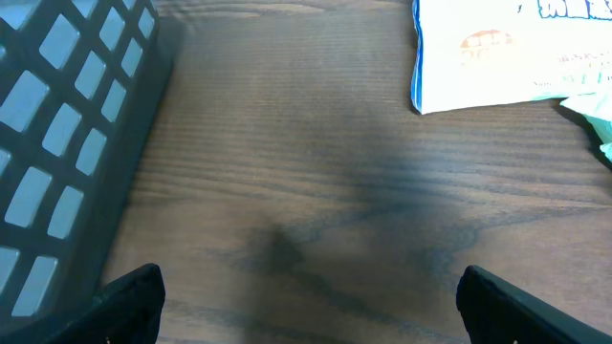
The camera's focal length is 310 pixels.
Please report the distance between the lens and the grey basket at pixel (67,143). 6.1 inches
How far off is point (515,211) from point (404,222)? 2.5 inches
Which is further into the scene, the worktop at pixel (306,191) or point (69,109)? the worktop at pixel (306,191)
